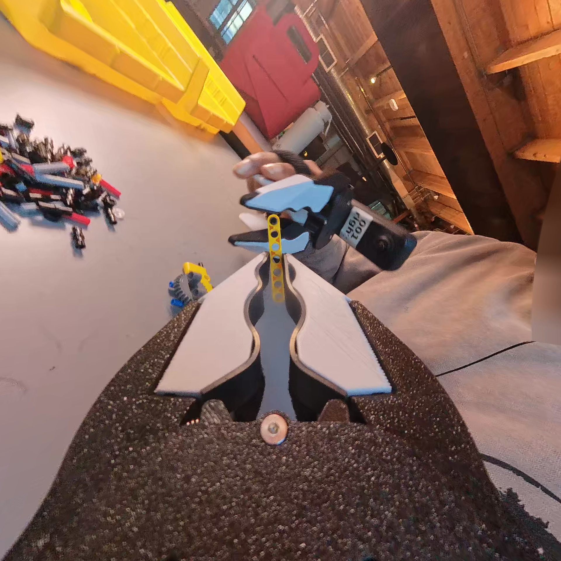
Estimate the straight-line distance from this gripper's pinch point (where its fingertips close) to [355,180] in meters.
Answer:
2.467

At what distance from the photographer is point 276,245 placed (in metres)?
0.141

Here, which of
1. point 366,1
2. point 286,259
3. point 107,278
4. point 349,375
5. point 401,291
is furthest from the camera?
point 366,1

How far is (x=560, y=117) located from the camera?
2.751 meters

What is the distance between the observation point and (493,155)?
3.349 m

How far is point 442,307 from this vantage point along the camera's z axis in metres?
0.274

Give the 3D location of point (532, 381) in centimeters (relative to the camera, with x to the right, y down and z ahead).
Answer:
(20.9, 8.4, 19.5)

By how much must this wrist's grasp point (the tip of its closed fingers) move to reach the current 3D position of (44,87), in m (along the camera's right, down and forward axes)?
(-0.206, -0.154, 0.053)

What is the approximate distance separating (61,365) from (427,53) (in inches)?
180.83

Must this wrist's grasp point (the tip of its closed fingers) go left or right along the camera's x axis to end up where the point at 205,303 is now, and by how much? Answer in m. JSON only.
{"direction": "left", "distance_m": 0.030}

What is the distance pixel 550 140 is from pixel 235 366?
4.869 meters

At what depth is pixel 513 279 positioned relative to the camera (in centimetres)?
26.9

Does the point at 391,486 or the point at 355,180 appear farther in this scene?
the point at 355,180

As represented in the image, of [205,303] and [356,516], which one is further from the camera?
[205,303]

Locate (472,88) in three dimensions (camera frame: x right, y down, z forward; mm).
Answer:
(2458, -2458, 3012)

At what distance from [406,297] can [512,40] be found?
4.475 m

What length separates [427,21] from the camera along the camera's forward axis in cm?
282.8

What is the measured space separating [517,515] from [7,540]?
27.0 cm

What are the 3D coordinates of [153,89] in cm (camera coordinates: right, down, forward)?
(-18.0, -27.1, 33.4)

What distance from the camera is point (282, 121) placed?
3.097ft

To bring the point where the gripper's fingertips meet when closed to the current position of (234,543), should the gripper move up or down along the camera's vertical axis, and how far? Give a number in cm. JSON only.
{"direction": "down", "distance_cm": 5.7}

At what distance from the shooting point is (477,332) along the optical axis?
0.237 meters

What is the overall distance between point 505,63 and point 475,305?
4.115m

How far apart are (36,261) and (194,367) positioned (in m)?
0.123

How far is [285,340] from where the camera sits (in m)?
0.279

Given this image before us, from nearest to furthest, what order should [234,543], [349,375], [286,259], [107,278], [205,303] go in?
1. [234,543]
2. [349,375]
3. [205,303]
4. [286,259]
5. [107,278]
